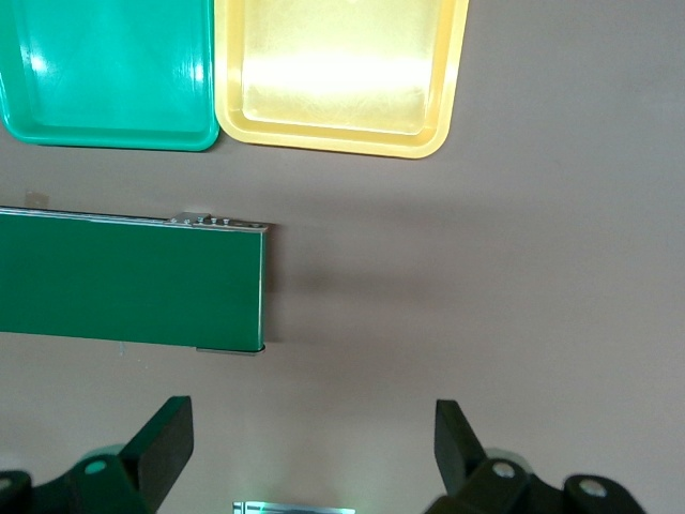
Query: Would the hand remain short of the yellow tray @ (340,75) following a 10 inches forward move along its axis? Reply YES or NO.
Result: YES
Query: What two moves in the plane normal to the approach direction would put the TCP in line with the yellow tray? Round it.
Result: The in-plane displacement between the gripper axis and the yellow tray amounts to 0 inches right and 9 inches up.
